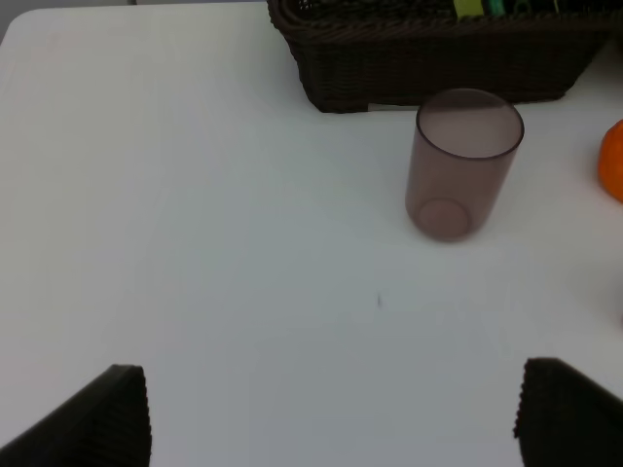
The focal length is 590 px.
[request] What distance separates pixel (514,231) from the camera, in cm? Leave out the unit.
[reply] 45.7
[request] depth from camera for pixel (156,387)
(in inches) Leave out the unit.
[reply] 15.0
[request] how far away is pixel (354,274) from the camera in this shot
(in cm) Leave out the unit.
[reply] 43.4
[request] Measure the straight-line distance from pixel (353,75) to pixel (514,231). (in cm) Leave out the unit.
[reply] 18.2
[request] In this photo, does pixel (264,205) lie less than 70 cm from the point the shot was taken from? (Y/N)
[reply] Y
